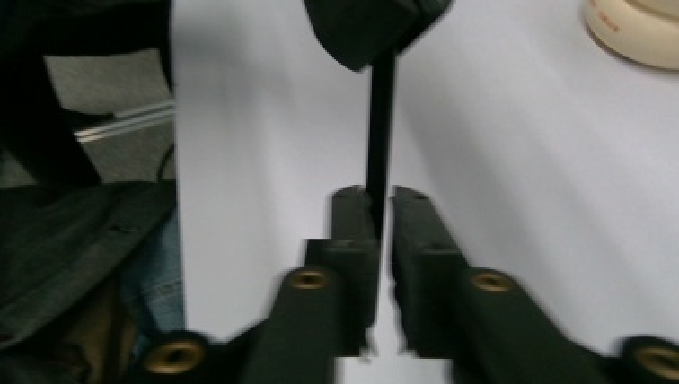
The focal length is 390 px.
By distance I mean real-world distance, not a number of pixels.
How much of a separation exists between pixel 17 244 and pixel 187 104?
146 mm

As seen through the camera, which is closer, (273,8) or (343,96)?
(343,96)

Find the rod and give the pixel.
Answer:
(379,124)

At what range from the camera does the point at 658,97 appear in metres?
0.230

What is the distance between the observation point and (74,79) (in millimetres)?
1034

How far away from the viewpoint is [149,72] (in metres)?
1.024

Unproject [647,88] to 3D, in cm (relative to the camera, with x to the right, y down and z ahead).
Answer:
(18.6, -6.3, 23.5)

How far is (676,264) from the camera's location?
0.180m

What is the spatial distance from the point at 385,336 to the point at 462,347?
0.393ft

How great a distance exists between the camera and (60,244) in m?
0.269

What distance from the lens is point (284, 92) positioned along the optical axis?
26.5 cm

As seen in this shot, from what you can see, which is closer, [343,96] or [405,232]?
[405,232]

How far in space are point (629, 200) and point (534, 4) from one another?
168mm

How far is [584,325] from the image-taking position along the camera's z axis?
0.170 meters

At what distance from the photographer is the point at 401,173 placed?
0.726ft

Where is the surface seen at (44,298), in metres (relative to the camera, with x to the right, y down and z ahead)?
(-0.185, 0.067, 0.242)
